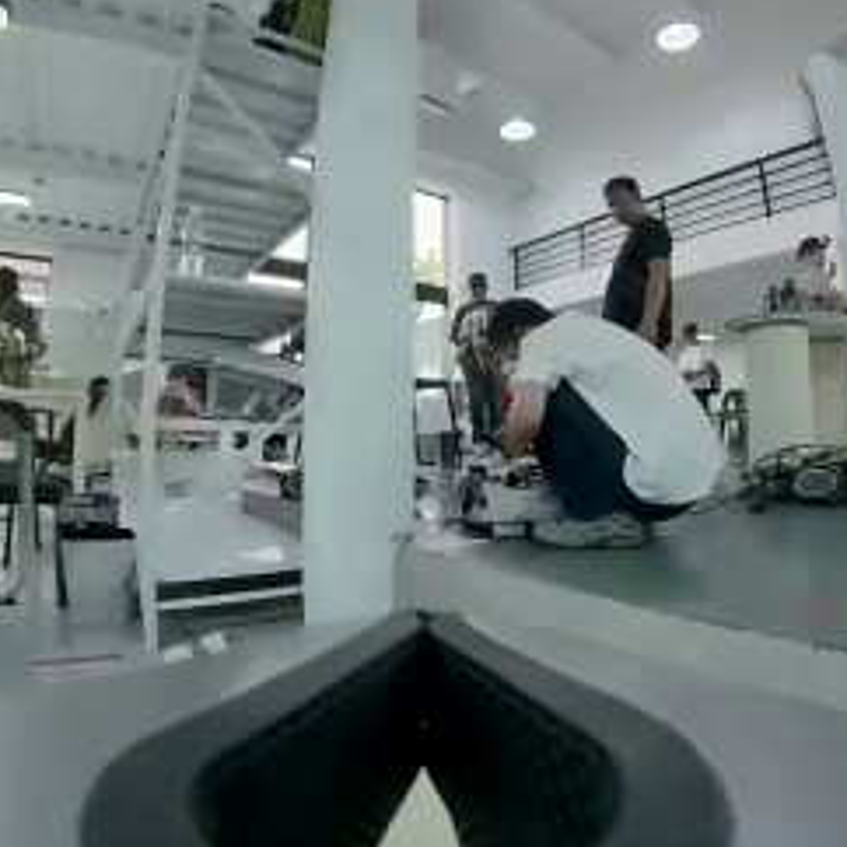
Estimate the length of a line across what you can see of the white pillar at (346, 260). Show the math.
Actual size ≈ 29.8 cm
Opposite edges: (308, 259), (409, 262)
Size in the image = √((409 − 308)² + (262 − 259)²) = 101 px
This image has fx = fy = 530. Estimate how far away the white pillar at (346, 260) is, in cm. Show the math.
Depth = focal length × actual size ÷ size in the image = 530 × 29.8 ÷ 101 = 156.4 cm
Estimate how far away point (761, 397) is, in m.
2.082
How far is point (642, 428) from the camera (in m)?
1.179
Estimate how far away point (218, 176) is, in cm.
171.1
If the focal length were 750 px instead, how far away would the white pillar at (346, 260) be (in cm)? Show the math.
Depth = focal length × actual size ÷ size in the image = 750 × 29.8 ÷ 101 = 221.3 cm
